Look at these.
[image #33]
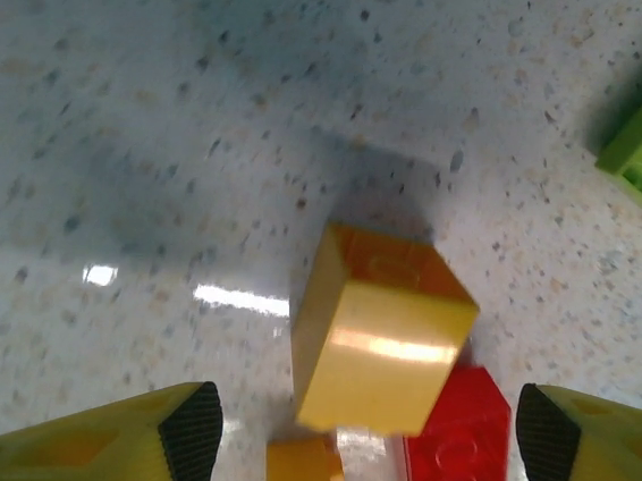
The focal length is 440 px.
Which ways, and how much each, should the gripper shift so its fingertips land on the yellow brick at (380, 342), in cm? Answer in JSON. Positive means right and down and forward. {"right_cm": 0.2, "down_cm": -1.2, "forward_cm": 0.7}
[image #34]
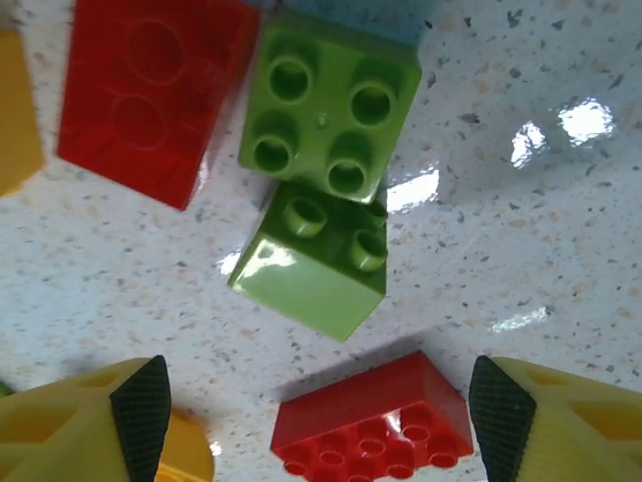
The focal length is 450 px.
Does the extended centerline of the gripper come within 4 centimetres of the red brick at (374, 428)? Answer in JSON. {"value": false}
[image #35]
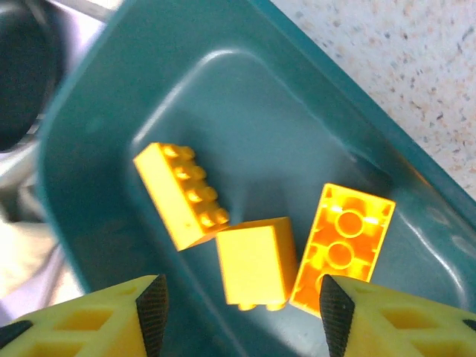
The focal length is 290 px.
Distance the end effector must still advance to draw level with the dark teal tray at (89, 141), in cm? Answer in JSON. {"value_cm": 11.2}
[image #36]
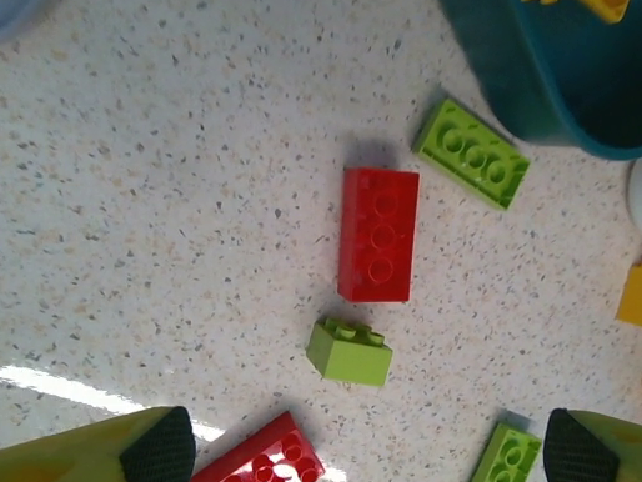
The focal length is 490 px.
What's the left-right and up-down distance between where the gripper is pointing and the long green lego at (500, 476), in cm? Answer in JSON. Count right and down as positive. {"right_cm": 8.3, "down_cm": 18.8}
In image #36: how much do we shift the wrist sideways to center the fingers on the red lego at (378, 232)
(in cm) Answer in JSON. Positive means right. {"right_cm": 0.4}
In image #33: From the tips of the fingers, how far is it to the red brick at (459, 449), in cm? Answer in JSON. {"value_cm": 5.0}
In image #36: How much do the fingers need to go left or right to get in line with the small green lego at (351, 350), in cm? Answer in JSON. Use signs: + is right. {"right_cm": -0.8}
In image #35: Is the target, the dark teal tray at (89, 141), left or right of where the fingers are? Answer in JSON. {"value": "left"}
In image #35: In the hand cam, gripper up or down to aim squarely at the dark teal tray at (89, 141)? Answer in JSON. {"value": "up"}
